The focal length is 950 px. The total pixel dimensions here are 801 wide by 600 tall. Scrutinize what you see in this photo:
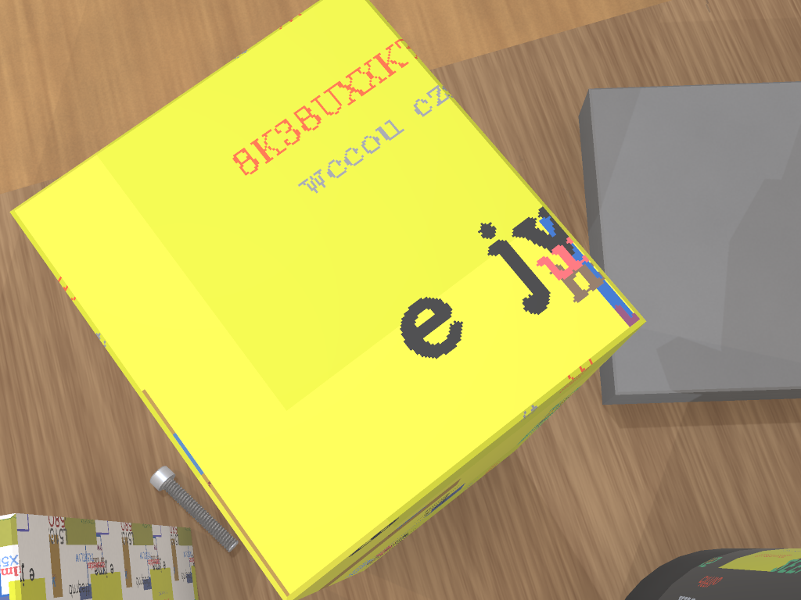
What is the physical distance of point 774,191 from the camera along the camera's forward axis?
331 mm

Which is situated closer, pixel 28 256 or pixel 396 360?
pixel 396 360

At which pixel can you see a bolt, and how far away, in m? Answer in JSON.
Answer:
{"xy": [192, 506], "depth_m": 0.325}

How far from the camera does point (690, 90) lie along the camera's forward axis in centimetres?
34.1

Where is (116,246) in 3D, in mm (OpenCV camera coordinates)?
(-43, -8, 145)

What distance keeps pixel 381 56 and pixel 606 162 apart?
19.7cm

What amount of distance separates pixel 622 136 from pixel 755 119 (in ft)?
0.16

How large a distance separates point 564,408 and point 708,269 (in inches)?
2.71

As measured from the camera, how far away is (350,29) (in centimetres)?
15.4

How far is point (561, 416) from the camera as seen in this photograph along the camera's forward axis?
33.7 cm

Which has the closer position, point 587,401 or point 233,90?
point 233,90

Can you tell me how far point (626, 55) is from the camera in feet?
1.22

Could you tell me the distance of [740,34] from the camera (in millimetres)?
373

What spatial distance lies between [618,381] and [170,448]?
15.6cm

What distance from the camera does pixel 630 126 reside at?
0.34 m

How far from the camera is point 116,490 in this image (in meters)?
0.33

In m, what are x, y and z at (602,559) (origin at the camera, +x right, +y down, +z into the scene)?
(0.069, 0.088, 0.324)
